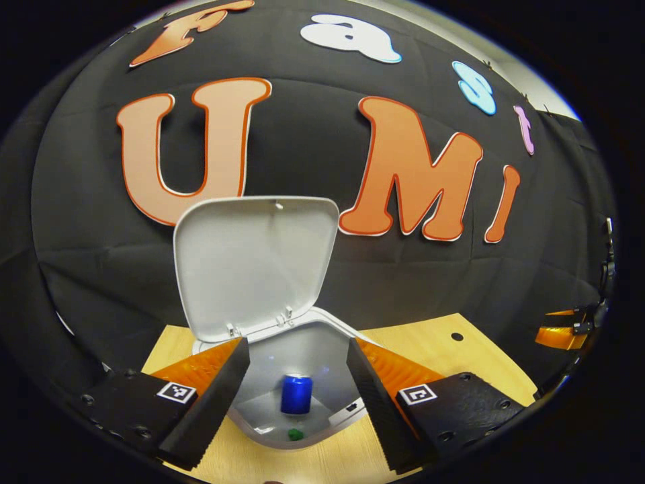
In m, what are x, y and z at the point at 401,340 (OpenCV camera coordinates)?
(0.280, 0.373, 0.633)

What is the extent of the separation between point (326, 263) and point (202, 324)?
0.193 m

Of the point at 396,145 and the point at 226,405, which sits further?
the point at 396,145

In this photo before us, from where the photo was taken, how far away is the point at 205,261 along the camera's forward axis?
0.576ft

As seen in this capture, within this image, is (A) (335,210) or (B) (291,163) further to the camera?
(B) (291,163)

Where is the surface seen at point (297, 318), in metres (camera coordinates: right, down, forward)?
(-0.036, 0.134, 0.315)

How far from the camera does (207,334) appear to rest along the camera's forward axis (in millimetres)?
210

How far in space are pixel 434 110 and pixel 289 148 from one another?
355 mm

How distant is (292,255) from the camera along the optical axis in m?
0.257

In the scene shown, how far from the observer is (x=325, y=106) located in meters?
0.302

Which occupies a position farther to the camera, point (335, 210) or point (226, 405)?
point (335, 210)

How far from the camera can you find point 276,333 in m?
0.283

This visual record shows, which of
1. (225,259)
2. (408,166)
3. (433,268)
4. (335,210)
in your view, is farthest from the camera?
(433,268)

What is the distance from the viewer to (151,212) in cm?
31.7

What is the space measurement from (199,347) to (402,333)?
67.8 centimetres

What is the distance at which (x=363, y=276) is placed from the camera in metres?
0.506

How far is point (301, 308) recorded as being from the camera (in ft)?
1.046

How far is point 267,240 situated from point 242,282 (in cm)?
6.1

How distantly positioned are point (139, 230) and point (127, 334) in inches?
16.94

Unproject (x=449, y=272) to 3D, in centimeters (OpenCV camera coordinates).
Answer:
(41.1, 10.4, 60.0)

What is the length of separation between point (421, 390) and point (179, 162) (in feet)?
1.392

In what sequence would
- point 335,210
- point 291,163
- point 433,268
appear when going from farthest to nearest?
point 433,268 > point 291,163 > point 335,210

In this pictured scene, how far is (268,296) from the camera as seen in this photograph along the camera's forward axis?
26.0 centimetres
